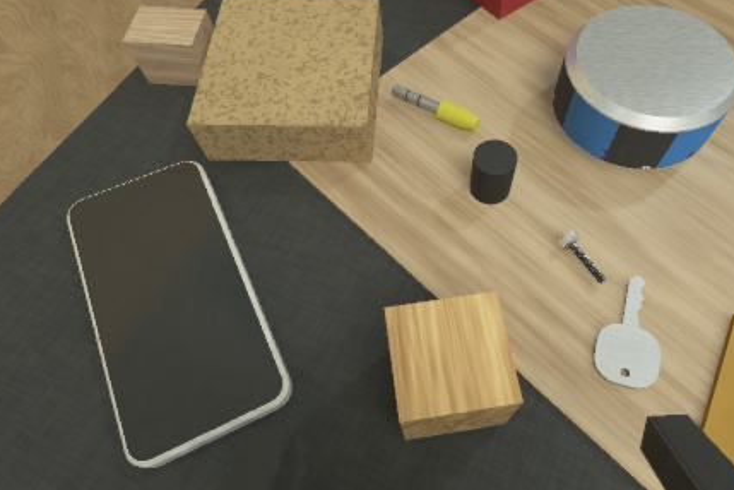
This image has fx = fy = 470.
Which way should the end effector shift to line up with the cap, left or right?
right
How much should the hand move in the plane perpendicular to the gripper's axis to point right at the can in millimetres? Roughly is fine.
94 to the right, then 79 up
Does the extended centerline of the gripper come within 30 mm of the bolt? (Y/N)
N
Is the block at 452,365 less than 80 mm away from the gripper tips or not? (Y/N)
Y
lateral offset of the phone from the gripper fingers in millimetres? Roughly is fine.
122 to the left
